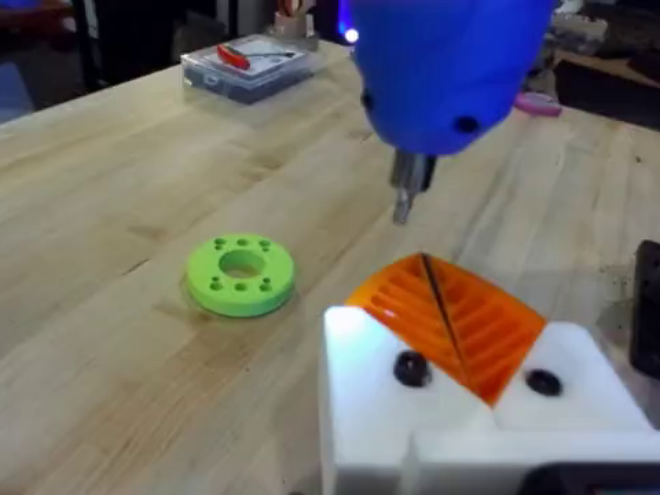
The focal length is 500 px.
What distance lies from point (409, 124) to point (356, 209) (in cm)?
42.4

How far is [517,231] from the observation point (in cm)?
54.7

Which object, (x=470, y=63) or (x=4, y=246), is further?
(x=4, y=246)

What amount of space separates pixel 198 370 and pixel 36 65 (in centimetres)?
326.1

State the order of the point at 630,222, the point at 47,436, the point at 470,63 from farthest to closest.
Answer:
the point at 630,222 → the point at 47,436 → the point at 470,63

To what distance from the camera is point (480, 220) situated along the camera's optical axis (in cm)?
55.6

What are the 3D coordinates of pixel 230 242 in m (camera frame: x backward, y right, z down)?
(-0.431, -0.087, -0.004)

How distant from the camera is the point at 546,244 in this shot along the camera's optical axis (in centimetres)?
53.5

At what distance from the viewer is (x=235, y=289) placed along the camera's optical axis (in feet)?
1.273

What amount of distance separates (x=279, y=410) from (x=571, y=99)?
134.7cm

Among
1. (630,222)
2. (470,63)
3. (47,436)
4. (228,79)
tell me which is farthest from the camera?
(228,79)

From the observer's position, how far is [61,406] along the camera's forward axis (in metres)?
0.306

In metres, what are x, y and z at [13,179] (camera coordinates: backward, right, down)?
(-0.499, -0.327, -0.070)

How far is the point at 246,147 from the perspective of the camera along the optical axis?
0.621 m

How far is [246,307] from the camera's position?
0.379 meters

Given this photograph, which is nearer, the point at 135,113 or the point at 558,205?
the point at 558,205

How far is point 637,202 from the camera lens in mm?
636

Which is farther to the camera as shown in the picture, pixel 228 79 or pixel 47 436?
pixel 228 79

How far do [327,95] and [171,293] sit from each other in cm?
50.4

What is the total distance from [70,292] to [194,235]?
12.0cm

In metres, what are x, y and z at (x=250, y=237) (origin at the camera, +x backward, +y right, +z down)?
(-0.440, -0.070, -0.009)

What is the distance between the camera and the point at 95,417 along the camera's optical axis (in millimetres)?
303

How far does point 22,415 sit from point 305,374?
182mm
